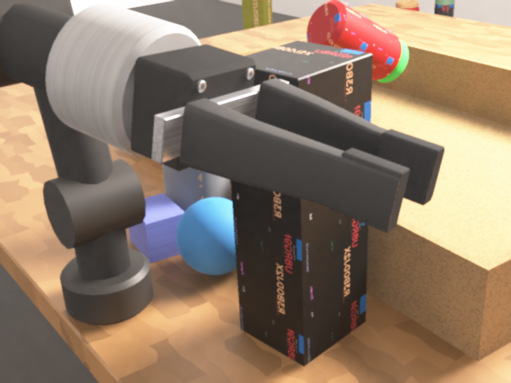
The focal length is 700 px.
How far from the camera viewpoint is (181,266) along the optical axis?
0.62 m

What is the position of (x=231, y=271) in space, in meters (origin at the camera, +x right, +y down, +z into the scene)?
(-0.021, 0.070, 0.612)

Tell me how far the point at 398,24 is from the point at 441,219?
883 millimetres

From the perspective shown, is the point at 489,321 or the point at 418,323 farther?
the point at 418,323

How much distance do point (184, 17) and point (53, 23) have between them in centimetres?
474.1

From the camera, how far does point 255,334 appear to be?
0.52m

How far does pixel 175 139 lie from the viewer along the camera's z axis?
279 mm

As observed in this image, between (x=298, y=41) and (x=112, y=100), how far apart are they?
214 millimetres

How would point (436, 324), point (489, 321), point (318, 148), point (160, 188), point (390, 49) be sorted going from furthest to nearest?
point (390, 49) > point (160, 188) > point (436, 324) > point (489, 321) > point (318, 148)

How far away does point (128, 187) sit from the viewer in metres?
0.53

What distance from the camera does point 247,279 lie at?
1.659 ft

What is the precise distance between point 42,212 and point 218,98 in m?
0.49

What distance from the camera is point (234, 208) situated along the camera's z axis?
0.49 meters

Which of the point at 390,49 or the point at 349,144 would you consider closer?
the point at 349,144

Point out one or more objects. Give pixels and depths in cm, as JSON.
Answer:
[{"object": "block", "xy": [157, 229], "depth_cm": 62.1}]

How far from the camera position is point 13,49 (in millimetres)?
349

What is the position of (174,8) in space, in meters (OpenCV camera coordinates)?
(-0.608, -1.375, 5.243)

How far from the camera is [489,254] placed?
2.011 ft
